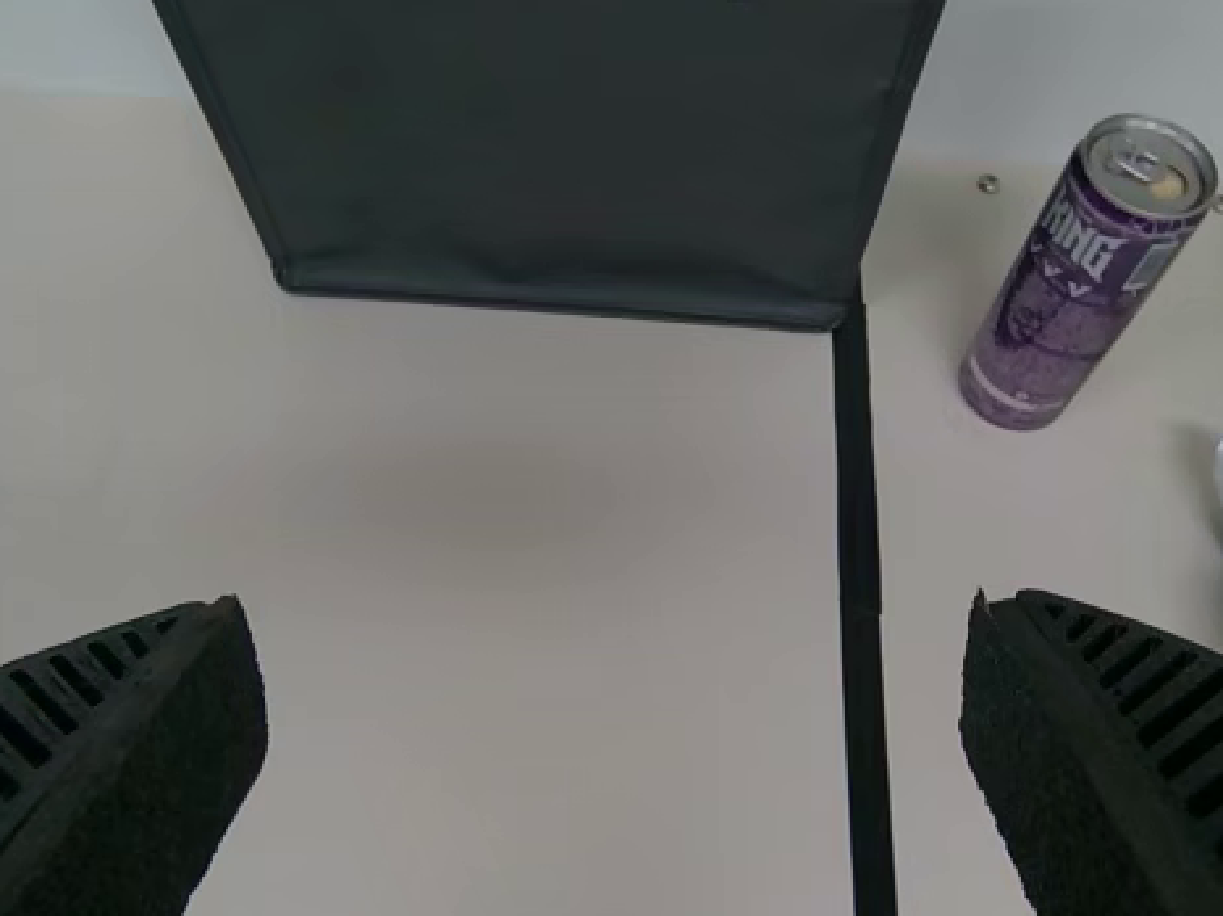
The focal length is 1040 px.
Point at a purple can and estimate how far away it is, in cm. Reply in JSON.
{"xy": [1132, 198], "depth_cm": 39.5}
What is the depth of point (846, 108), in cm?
42.0
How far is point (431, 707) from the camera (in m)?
0.44
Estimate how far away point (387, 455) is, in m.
0.49
